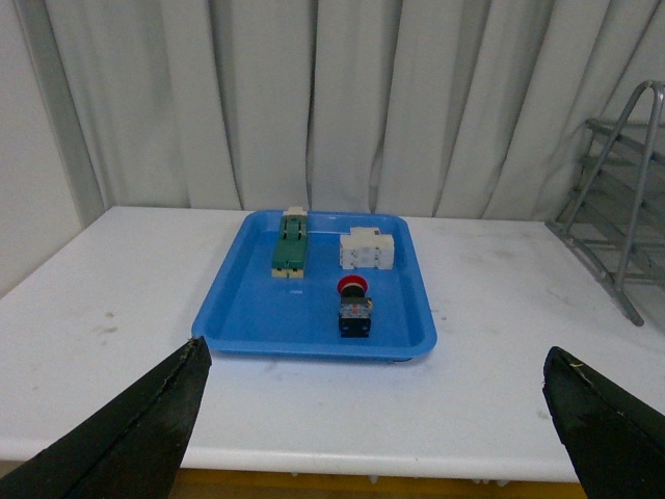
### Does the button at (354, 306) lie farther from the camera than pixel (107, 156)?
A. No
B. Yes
A

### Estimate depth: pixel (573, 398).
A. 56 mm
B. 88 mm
B

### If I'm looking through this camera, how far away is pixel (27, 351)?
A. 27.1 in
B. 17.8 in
B

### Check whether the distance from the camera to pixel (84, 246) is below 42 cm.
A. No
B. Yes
A

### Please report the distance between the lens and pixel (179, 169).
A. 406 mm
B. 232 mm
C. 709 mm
C

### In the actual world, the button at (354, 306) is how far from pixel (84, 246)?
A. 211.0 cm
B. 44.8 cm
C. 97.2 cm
B

